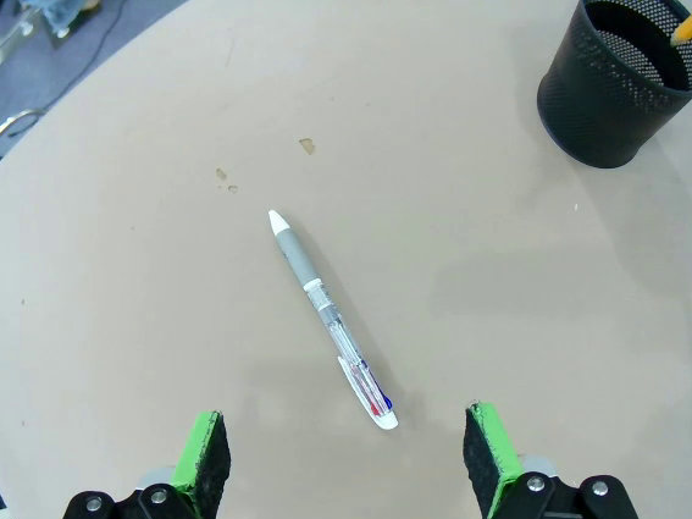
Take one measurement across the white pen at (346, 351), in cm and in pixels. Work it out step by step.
Physical span ≈ 14.1 cm
Edge pixels: (268, 214), (391, 429)
Span in pixels = √((391 - 268)² + (429 - 214)²) = 248 px
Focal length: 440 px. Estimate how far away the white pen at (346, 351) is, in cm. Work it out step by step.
Distance from the camera = focal length × physical span / span in pixels = 440 × 14.1 / 248 = 25.0 cm
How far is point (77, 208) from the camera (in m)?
0.285
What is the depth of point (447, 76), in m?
0.257
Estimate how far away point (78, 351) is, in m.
0.272
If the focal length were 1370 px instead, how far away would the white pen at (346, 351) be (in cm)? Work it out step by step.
Distance from the camera = focal length × physical span / span in pixels = 1370 × 14.1 / 248 = 77.9 cm
